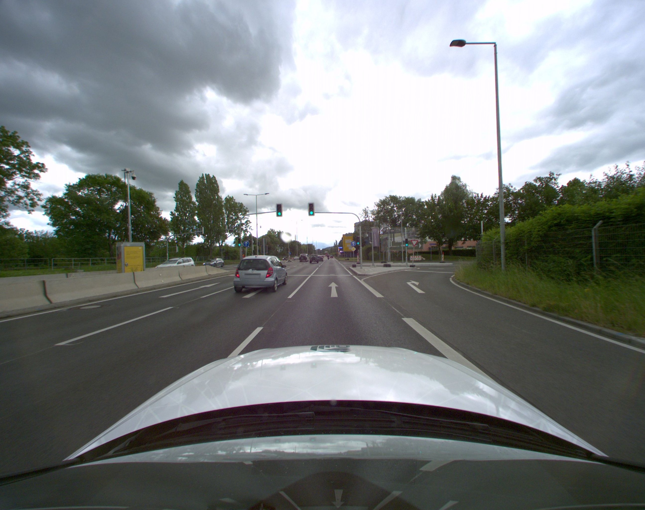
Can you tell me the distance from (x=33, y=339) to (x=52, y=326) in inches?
39.4

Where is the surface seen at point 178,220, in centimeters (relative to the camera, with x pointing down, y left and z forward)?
(-593, 2726, 4441)

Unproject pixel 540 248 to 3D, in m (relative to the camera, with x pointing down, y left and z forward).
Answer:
(-0.18, -8.66, 9.82)

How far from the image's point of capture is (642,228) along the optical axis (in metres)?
6.64

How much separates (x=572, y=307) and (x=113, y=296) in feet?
46.5

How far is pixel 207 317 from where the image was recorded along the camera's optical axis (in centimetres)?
612

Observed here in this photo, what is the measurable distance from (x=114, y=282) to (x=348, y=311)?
10.00 m

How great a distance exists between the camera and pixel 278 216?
24.3 metres

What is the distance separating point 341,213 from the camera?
24.5 metres

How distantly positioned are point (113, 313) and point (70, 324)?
1035 mm

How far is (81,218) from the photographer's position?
32922mm

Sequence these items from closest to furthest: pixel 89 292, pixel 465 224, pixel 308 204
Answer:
pixel 89 292
pixel 308 204
pixel 465 224

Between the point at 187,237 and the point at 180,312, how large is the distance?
44.7m

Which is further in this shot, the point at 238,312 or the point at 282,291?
the point at 282,291

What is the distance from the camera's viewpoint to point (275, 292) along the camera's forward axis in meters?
10.3

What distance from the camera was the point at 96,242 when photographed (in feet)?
108

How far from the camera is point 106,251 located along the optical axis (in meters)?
38.1

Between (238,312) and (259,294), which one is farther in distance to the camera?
(259,294)

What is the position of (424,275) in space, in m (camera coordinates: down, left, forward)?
(1.60, -7.27, 17.98)

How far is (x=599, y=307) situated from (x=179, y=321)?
31.5ft

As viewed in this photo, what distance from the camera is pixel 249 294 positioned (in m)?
9.73

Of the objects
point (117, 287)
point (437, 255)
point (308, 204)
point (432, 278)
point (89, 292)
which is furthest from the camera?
point (437, 255)

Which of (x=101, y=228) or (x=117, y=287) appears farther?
(x=101, y=228)
